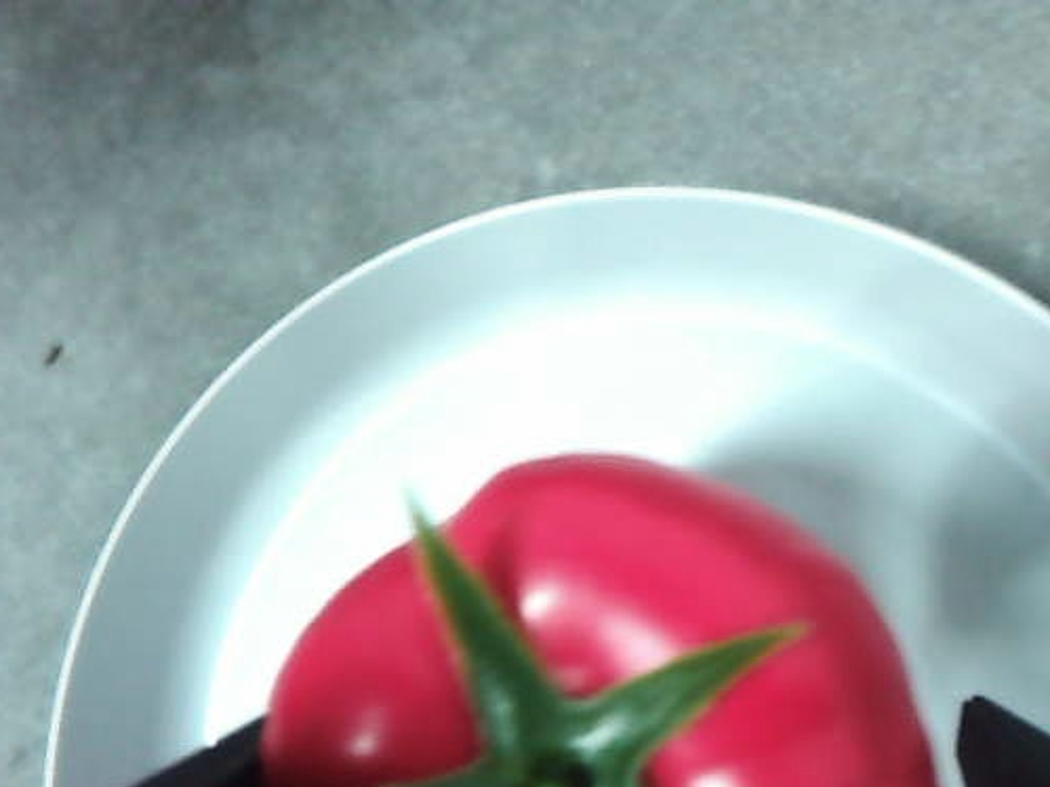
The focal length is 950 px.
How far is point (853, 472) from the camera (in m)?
0.146
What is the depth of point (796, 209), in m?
0.138
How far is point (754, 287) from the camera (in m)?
0.147
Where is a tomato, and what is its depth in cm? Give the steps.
Pixel: (630, 567)
Edges: (266, 733), (922, 733)
Span in pixels = 922 - 266 = 656 px
True span: about 6.6 cm
Depth = focal length * true span / span in pixels = 950 * 6.6 / 656 = 9.6 cm
